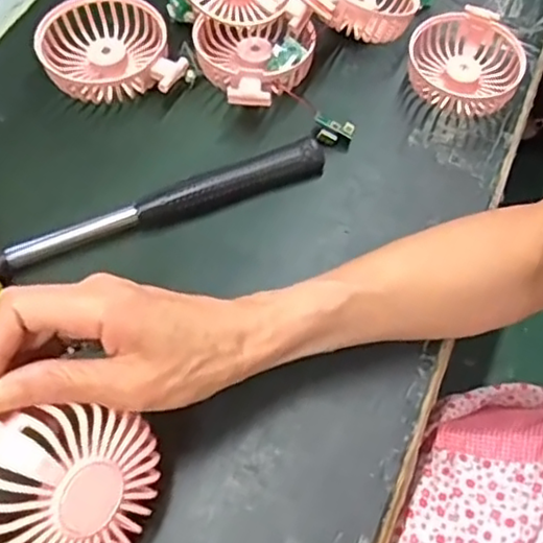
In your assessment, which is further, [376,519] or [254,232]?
[254,232]

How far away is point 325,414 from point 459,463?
121 millimetres

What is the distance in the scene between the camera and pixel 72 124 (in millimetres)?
502

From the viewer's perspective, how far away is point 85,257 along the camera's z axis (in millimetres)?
447

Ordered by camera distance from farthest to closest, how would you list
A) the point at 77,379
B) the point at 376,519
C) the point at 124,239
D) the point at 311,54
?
the point at 311,54 → the point at 124,239 → the point at 376,519 → the point at 77,379

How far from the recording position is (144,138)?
0.501m

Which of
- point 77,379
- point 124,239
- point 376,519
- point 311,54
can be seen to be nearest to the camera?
point 77,379

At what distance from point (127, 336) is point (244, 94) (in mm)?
219

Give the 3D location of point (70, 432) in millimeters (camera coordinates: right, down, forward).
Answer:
(-86, 69, 327)

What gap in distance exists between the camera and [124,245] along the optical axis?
1.480ft

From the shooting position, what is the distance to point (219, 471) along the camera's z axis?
15.69 inches

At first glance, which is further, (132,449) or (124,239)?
(124,239)

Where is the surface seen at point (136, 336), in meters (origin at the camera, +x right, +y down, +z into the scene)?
(-0.059, 0.028, 0.326)

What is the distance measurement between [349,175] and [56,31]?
244 mm

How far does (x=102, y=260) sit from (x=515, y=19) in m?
0.391

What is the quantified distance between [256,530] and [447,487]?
0.470 ft

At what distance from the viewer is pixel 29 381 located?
31.9cm

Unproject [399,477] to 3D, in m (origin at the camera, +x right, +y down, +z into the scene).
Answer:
(0.073, 0.115, 0.394)

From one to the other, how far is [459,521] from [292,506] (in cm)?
12.5

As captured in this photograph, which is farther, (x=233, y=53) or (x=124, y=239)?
(x=233, y=53)

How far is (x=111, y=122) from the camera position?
0.505 m

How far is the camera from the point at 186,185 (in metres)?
0.461

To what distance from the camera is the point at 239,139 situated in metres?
0.502
